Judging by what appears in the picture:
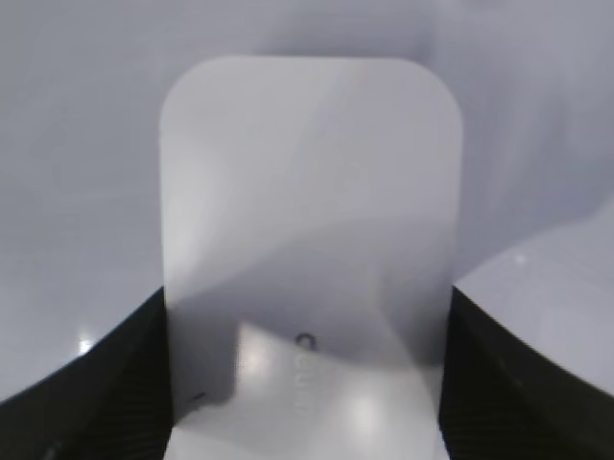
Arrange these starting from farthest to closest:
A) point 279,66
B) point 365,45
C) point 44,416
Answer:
1. point 365,45
2. point 279,66
3. point 44,416

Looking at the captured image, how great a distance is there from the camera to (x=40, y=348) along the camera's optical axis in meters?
0.139

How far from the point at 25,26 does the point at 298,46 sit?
2.63 inches

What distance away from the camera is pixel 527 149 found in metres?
0.135

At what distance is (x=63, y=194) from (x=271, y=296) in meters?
0.068

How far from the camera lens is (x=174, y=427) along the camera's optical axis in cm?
10.6

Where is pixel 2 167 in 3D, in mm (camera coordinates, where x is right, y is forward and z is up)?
(-80, 124, 12)

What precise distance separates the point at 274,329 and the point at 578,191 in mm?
100

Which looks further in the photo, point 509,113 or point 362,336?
point 509,113

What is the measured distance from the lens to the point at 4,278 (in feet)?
0.434

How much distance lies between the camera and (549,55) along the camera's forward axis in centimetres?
12.9

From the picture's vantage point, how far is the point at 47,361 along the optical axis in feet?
0.463

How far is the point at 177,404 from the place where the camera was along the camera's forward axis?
10.6 cm

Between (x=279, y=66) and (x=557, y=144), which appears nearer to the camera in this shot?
(x=279, y=66)

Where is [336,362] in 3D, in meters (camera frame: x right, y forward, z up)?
(0.006, 0.105, -0.033)

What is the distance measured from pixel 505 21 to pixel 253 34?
6.6 cm

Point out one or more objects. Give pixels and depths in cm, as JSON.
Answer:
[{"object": "glossy white round-cornered eraser", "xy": [307, 212], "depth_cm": 9.8}]

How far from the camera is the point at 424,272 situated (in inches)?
3.93
